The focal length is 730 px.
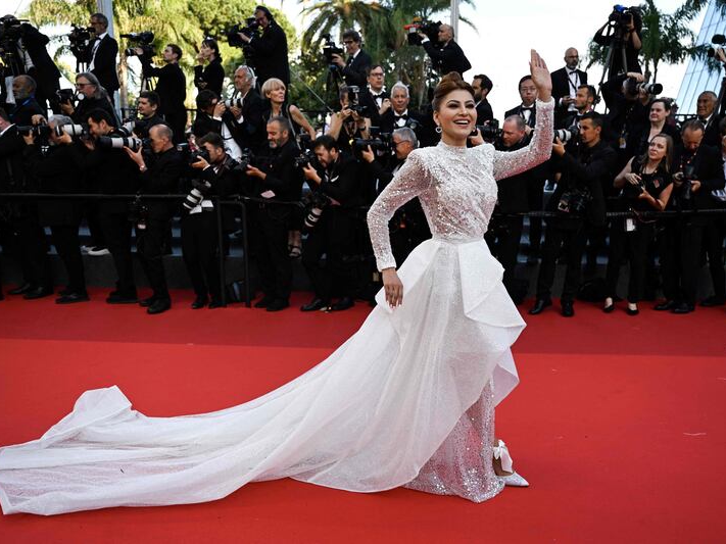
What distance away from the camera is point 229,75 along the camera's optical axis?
82.4 ft

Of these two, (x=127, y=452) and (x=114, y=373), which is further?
(x=114, y=373)

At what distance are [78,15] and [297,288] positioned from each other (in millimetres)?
18314

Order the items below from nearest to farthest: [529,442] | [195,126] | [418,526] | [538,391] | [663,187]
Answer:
[418,526]
[529,442]
[538,391]
[663,187]
[195,126]

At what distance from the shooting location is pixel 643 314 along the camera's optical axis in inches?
250

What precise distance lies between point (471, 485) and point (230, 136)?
5.42 meters

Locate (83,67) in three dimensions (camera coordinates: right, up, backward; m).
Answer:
(-3.31, 2.42, -8.63)

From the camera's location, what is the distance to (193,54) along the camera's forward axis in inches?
1023

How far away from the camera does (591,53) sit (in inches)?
893

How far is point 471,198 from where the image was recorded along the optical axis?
3.00 metres

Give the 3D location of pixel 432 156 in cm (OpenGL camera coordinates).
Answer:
(29, 48, -302)

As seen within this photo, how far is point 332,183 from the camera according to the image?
6.52 meters

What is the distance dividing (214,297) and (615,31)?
15.9 ft

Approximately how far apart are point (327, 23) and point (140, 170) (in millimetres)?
20274

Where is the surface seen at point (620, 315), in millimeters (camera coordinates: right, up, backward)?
(2235, -381, -6331)

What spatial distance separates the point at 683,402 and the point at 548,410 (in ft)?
2.69

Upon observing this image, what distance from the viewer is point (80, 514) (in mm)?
2932

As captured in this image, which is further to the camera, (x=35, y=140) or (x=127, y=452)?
(x=35, y=140)

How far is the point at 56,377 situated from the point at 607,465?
3469 millimetres

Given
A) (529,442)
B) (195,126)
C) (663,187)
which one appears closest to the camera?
(529,442)

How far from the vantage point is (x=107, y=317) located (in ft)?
21.3

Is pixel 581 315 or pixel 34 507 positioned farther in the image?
pixel 581 315

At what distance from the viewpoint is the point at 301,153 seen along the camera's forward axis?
6657 millimetres
